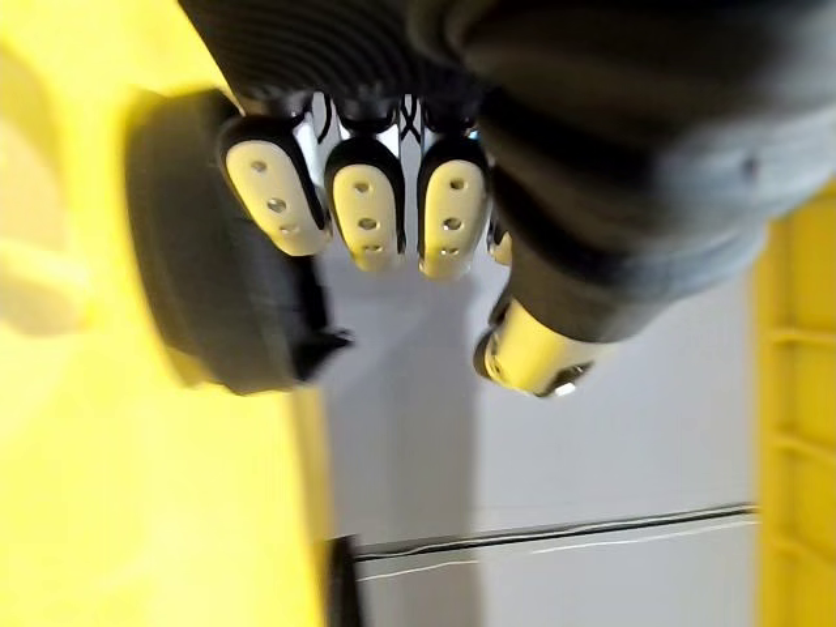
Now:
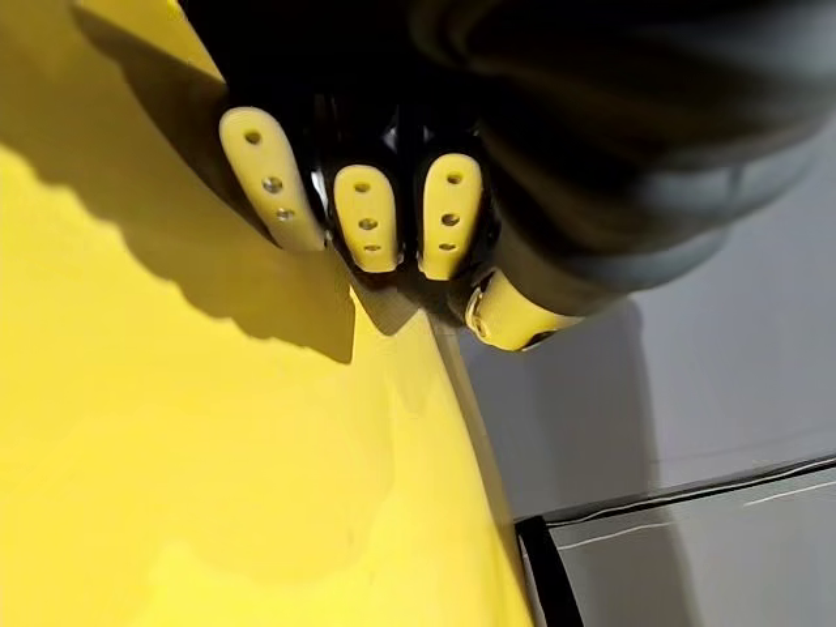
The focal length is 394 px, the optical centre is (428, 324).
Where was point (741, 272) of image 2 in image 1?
hidden
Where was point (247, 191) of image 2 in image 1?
moved
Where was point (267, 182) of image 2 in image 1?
moved
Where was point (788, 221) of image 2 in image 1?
hidden
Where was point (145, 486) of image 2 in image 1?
out of view
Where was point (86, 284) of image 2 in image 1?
out of view
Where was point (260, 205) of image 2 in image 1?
moved
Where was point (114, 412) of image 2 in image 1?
out of view
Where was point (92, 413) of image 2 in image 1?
out of view
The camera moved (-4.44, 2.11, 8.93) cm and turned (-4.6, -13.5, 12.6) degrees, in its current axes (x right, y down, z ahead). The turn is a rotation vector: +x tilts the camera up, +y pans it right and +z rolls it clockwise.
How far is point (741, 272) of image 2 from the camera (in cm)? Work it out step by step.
In image 1: hidden, so can't triangulate
Depth by eye ≈ 63.2 cm
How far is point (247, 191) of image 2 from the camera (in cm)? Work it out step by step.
In image 1: it moved, so can't triangulate
Depth by eye ≈ 8.4 cm
